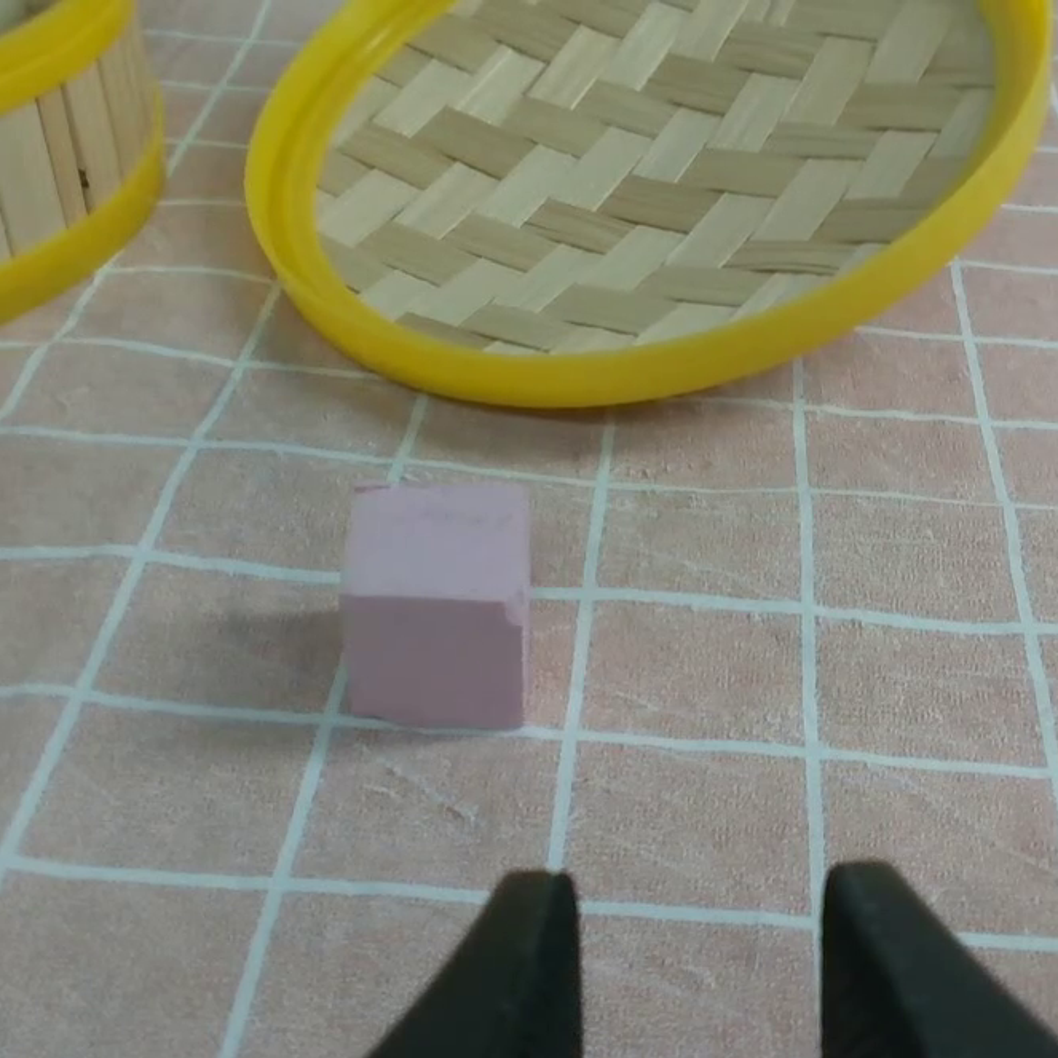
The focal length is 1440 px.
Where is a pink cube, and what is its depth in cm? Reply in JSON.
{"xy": [436, 576], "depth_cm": 27.1}
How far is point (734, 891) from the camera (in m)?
0.264
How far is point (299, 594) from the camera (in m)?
0.314
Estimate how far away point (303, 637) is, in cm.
30.4
